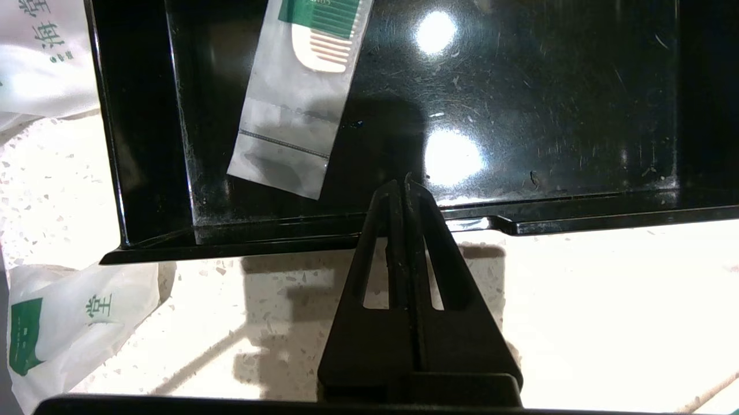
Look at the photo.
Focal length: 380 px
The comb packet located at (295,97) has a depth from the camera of 153 mm.
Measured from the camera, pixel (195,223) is 162 mm away.
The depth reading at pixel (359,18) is 146 mm.
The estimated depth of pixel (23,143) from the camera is 166 mm.
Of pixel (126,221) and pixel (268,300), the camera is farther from pixel (268,300).
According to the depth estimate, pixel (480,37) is 147 mm from the camera.
